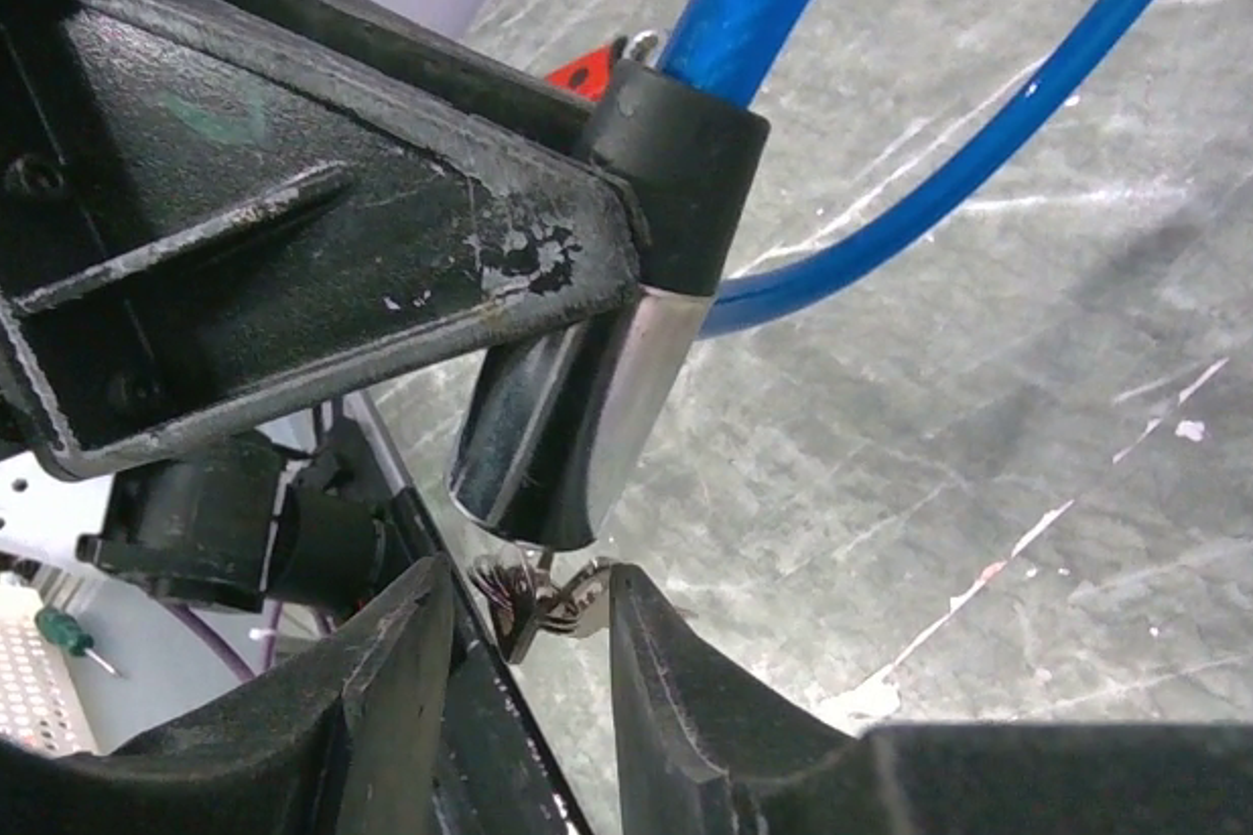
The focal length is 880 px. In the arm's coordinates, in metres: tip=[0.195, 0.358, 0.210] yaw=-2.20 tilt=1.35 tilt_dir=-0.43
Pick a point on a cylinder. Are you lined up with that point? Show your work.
Cylinder: pixel (579, 425)
Spot straight below the gripper: (952, 708)
Offset right in the image: about 0.037 m (as if seen from straight overhead; perspective puts the point's pixel left of the landing spot)
Offset up in the image: about 0.006 m
Image right, in the arm's axes = (cos(yaw), sin(yaw)) = (cos(-2.20), sin(-2.20)) = (-0.589, -0.808)
Image up, in the arm's axes = (-sin(yaw), cos(yaw)) = (0.808, -0.589)
Move = offset right * image right + offset up * image up = 0.037 * (-0.589, -0.808) + 0.006 * (0.808, -0.589) = (-0.017, -0.033) m
Goal = tip + move = (0.195, 0.358) + (-0.017, -0.033) = (0.178, 0.325) m
Distance to move = sqrt((-0.017)^2 + (-0.033)^2) = 0.037 m
Lined up (within 0.02 m)? 0.037 >= 0.02, so no
